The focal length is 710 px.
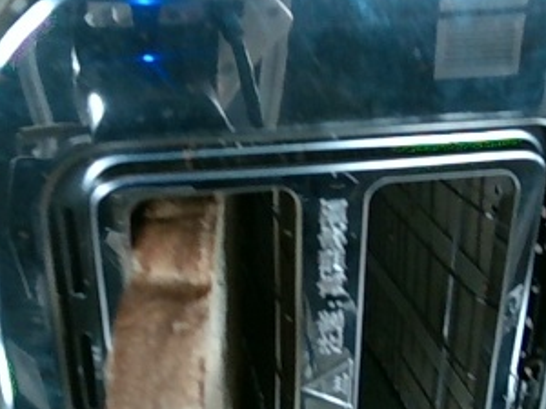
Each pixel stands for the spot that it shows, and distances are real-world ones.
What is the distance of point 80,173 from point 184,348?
0.134 ft

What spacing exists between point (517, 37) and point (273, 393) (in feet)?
0.35

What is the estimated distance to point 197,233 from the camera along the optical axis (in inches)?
6.03

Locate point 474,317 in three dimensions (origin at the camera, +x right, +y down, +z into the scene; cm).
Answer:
(5.3, 2.9, 18.5)

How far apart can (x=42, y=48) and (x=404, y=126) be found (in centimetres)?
7.4

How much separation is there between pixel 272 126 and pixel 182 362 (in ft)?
0.16

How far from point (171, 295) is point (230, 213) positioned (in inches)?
1.43

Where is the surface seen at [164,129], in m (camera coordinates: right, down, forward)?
(-0.022, -0.015, 0.140)

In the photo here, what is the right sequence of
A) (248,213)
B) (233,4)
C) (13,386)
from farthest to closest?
(248,213)
(13,386)
(233,4)

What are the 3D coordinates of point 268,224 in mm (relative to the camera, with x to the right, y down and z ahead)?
(-1, 5, 168)

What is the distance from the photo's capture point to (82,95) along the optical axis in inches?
5.30

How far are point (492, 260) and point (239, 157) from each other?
0.238ft

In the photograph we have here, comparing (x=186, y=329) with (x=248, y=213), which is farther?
(x=248, y=213)

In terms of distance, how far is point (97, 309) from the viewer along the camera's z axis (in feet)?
0.50

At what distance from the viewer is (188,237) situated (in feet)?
0.50

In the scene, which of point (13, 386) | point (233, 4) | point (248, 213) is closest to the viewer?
point (233, 4)

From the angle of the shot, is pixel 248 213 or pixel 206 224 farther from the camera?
pixel 248 213

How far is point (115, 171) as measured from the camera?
0.14 meters

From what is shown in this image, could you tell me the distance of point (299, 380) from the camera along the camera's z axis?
17.2 centimetres

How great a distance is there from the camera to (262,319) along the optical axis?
184 mm

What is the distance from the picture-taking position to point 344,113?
0.14 m

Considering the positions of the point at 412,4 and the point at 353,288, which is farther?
the point at 353,288

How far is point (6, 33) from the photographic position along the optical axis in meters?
0.13
